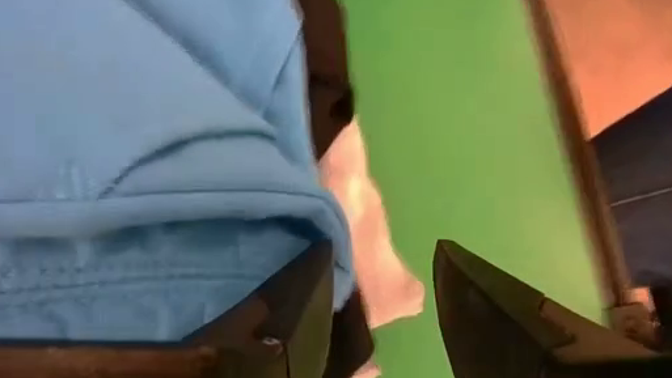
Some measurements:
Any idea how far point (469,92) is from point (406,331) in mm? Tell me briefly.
Taking depth into account, point (469,92) and point (406,331) are 133 mm apart.
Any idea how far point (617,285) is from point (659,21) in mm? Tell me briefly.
Taking depth into account, point (617,285) and point (659,21) are 1566 mm apart.
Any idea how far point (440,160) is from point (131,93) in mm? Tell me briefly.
Taking depth into account, point (440,160) and point (131,93) are 163 mm apart.
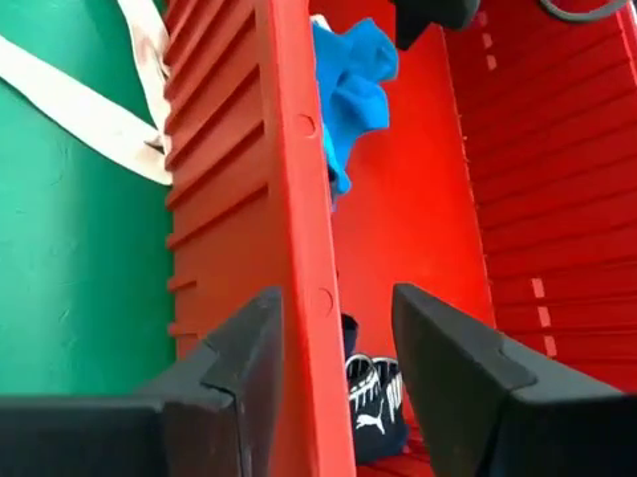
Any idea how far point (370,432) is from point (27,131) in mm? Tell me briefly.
Taking depth into account, point (370,432) and point (27,131) are 311 mm apart.
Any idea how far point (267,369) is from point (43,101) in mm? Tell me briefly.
Taking depth into account, point (267,369) and point (43,101) are 305 mm apart.
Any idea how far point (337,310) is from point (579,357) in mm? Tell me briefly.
Taking depth into account, point (337,310) and point (579,357) are 419 mm apart.
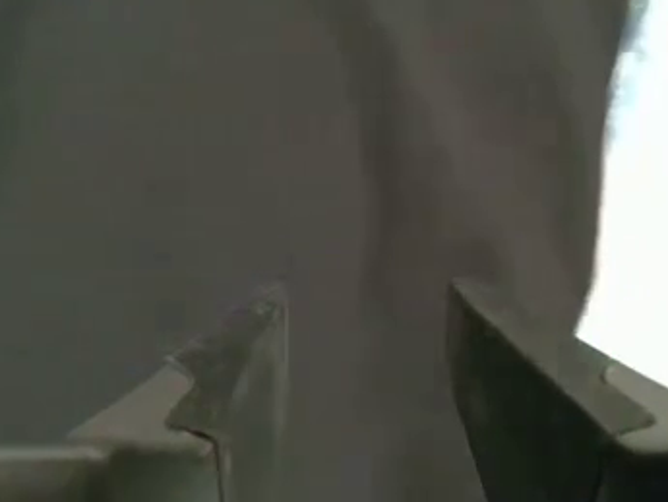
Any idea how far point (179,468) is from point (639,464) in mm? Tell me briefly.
Taking depth into account, point (179,468) and point (639,464) are 42 mm apart.
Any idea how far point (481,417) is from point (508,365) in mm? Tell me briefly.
Taking depth into account, point (481,417) and point (508,365) are 15 mm apart.
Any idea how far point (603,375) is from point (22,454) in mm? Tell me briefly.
Taking depth into account, point (603,375) and point (22,454) are 61 mm apart.
